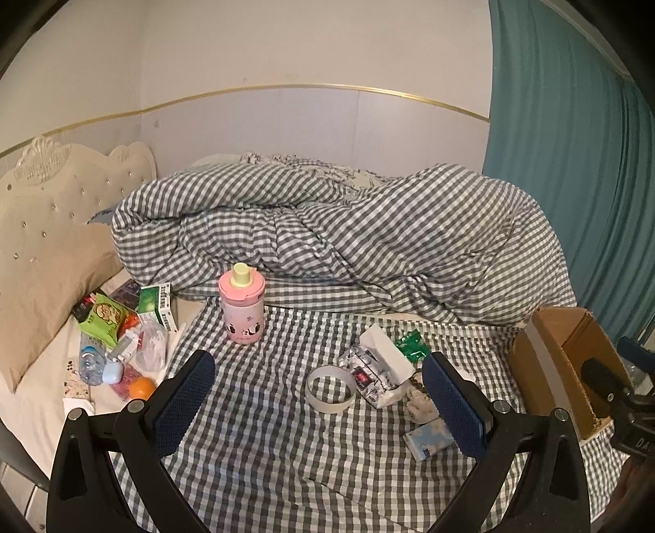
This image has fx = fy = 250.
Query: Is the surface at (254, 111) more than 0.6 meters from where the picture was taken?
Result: yes
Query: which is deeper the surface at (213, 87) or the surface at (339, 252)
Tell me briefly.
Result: Farther: the surface at (213, 87)
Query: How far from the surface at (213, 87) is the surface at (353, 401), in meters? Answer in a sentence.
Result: I get 1.505 meters.
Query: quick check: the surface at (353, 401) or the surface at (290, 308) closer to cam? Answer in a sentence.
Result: The surface at (353, 401) is in front.
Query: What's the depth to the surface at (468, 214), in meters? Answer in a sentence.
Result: I'd estimate 0.434 meters.
